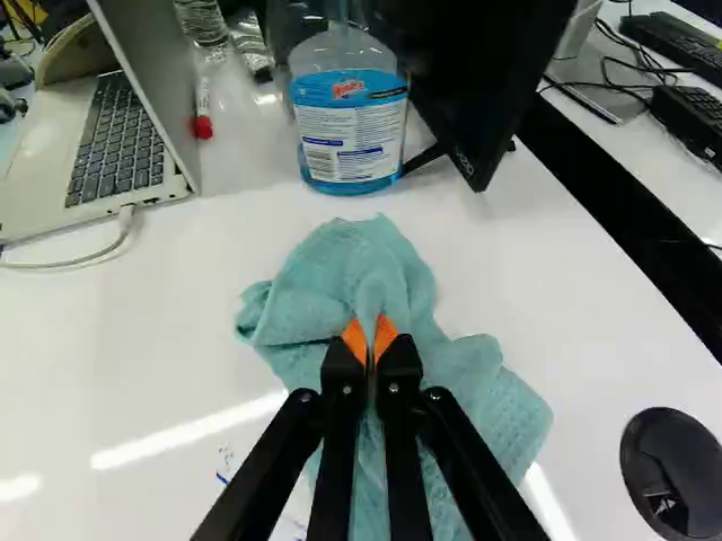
Query: Pixel (x=270, y=372) is how far from pixel (x=627, y=495)?
[A] 12.1 centimeters
[B] 26.6 centimeters
[C] 17.9 centimeters
Result: [B] 26.6 centimeters
Query: In this image, which is closer: pixel (x=509, y=274) or pixel (x=270, y=372)?
[A] pixel (x=270, y=372)
[B] pixel (x=509, y=274)
Result: [A] pixel (x=270, y=372)
Query: How far does pixel (x=107, y=299) lie from the point of view of this shot?
[A] 39.6 centimeters
[B] 112.0 centimeters
[C] 23.6 centimeters
[D] 66.6 centimeters
Result: [C] 23.6 centimeters
Query: Which is nearest the camera out of pixel (x=604, y=326) and pixel (x=627, y=495)?
[A] pixel (x=627, y=495)
[B] pixel (x=604, y=326)
Result: [A] pixel (x=627, y=495)
Query: Say the depth of pixel (x=226, y=166).
[A] 18.1 centimeters
[B] 5.9 centimeters
[C] 31.8 centimeters
[D] 10.3 centimeters
Result: [C] 31.8 centimeters
Query: Please report the distance between the lens and pixel (x=90, y=102).
[A] 35.2 centimeters
[B] 71.4 centimeters
Result: [A] 35.2 centimeters
Query: Please determine how far apart pixel (x=604, y=326) and pixel (x=90, y=102) are.
[A] 43.9 centimeters
[B] 65.9 centimeters
[C] 98.9 centimeters
Result: [B] 65.9 centimeters
